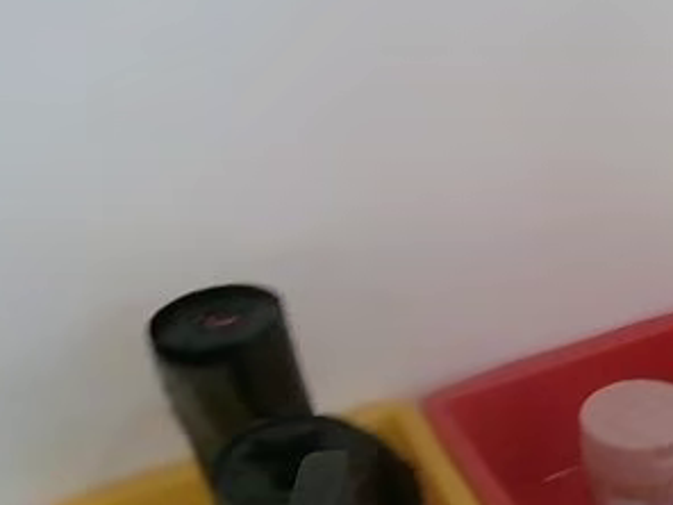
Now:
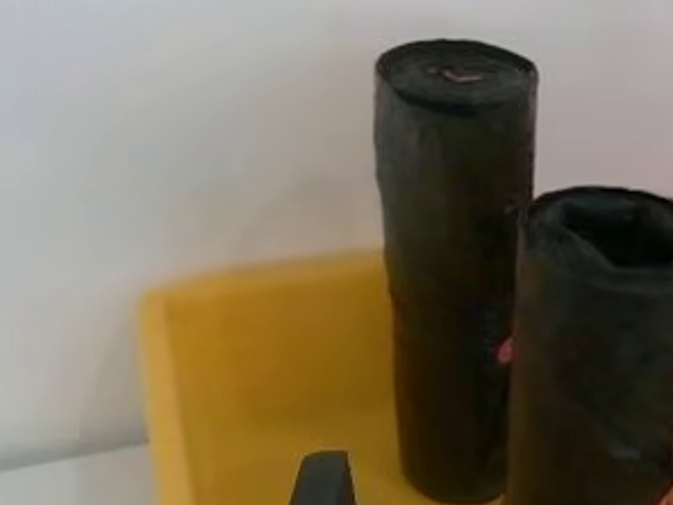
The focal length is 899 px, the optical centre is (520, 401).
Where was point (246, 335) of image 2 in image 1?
out of view
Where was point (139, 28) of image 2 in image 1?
out of view
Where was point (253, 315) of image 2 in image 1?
out of view
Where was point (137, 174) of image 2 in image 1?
out of view
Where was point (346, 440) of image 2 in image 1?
out of view
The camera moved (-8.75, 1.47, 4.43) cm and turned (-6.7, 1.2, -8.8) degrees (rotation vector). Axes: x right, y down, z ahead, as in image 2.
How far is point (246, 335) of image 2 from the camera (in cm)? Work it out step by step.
In image 1: out of view, so can't triangulate
Estimated depth: about 35.9 cm
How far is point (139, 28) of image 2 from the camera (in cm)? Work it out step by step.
In image 1: out of view, so can't triangulate
Estimated depth: about 28.6 cm
